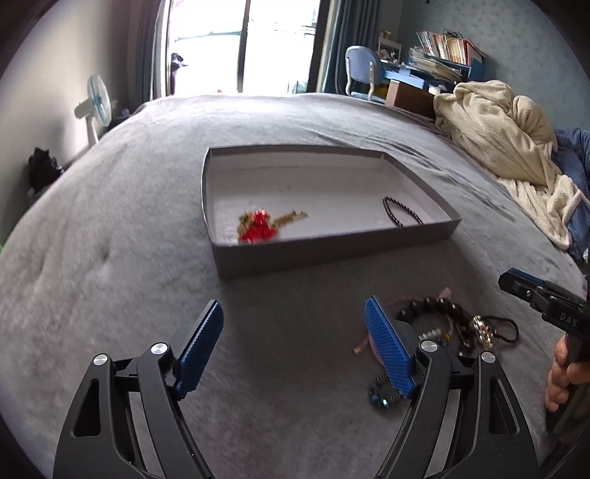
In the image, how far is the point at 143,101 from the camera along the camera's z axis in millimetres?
1536

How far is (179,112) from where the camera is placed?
54.4cm

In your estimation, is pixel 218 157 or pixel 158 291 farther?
pixel 218 157

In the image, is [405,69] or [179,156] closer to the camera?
[179,156]

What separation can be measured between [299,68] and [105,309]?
2761 millimetres

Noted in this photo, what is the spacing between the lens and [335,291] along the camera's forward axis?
0.174 meters

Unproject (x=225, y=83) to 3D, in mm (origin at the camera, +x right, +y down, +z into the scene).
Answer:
(-819, -1872, 2087)

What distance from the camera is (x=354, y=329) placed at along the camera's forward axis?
0.150m

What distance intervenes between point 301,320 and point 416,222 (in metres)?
0.212

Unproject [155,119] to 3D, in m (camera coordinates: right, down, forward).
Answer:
(-0.402, -0.359, 0.491)

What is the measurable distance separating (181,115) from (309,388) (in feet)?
2.271

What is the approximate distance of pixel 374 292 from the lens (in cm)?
17.8

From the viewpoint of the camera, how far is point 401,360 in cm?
6.8

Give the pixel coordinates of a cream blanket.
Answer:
(509, 147)

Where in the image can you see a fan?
(98, 100)

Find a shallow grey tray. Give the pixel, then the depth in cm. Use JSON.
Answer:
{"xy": [332, 246], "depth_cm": 17.6}

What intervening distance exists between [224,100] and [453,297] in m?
0.871

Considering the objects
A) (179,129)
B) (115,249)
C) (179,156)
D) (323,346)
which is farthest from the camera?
(179,129)

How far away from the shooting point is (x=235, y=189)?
0.850ft

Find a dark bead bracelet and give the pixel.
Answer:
(399, 213)

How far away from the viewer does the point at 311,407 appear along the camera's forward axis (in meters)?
0.106
